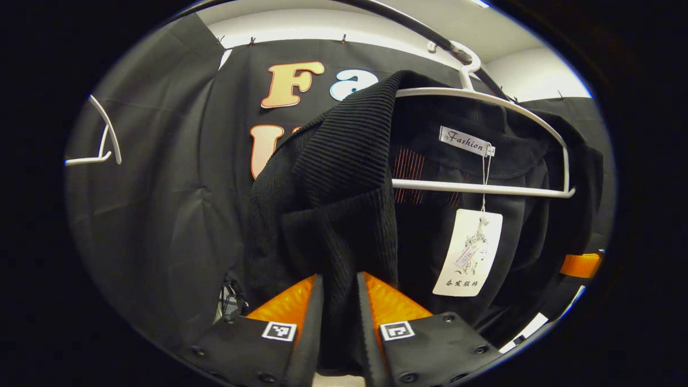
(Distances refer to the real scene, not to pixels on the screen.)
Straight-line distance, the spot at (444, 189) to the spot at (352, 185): 7 cm.
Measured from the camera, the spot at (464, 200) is 12 cm away.
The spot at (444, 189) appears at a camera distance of 12 cm.
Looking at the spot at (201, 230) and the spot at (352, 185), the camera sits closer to the spot at (352, 185).
